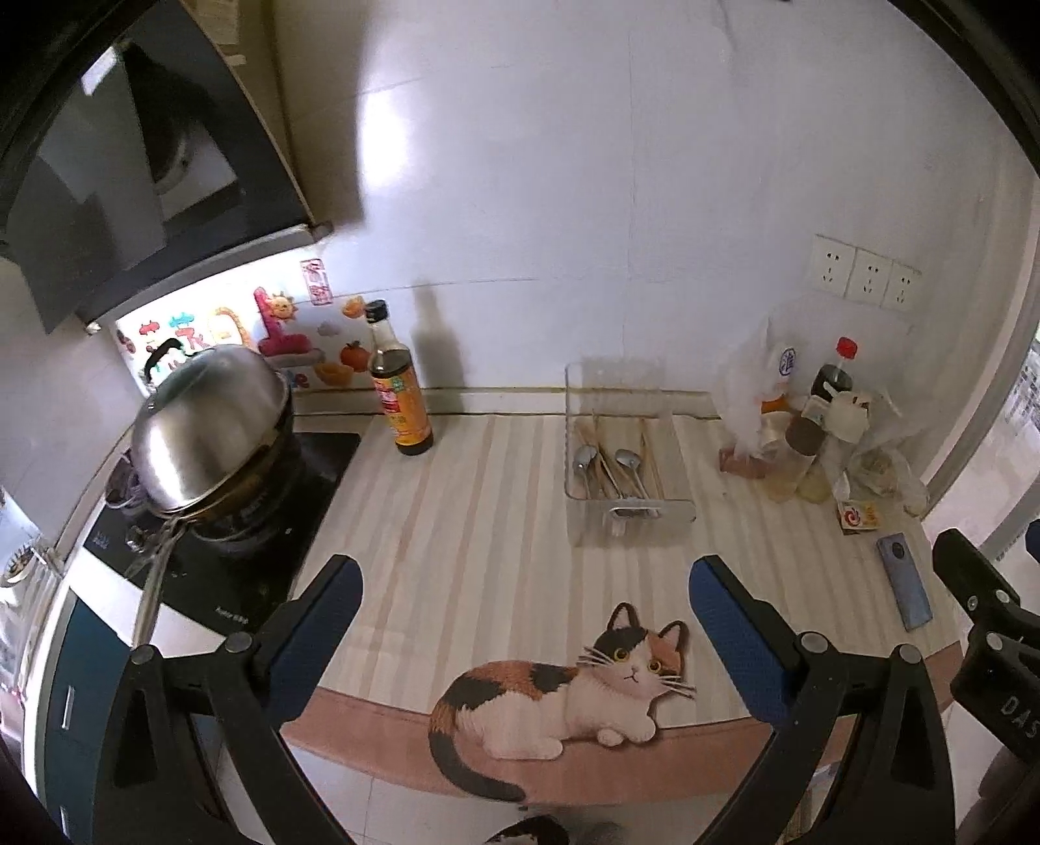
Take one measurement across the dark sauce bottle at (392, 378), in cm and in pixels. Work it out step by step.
Actual span ≈ 6.1 cm
Edges: (373, 384), (416, 371)
Span in pixels = √((416 − 373)² + (384 − 371)²) = 45 px
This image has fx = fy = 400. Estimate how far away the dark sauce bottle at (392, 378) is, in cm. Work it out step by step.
Depth = focal length × actual span / span in pixels = 400 × 6.1 / 45 = 54.2 cm
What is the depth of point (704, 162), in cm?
35.6
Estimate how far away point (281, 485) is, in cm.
48.7
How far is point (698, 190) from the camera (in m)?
0.38
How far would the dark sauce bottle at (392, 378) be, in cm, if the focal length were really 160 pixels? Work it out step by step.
Depth = focal length × actual span / span in pixels = 160 × 6.1 / 45 = 21.7 cm
